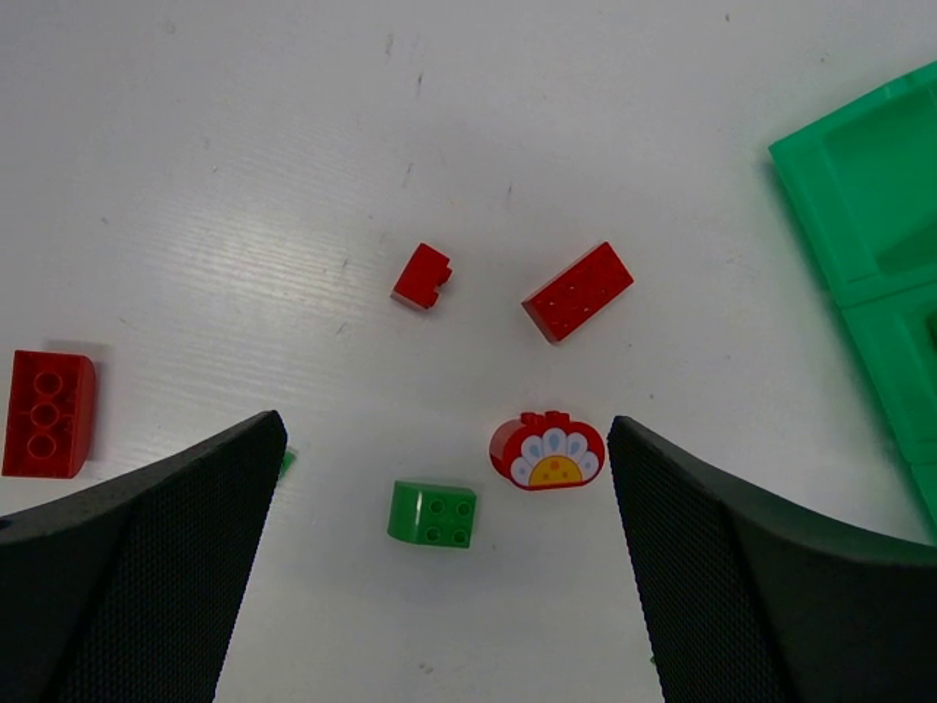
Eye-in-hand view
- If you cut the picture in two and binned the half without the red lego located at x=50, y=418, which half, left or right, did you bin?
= right
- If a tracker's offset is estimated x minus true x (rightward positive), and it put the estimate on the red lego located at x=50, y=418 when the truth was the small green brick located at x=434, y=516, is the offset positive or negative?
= negative
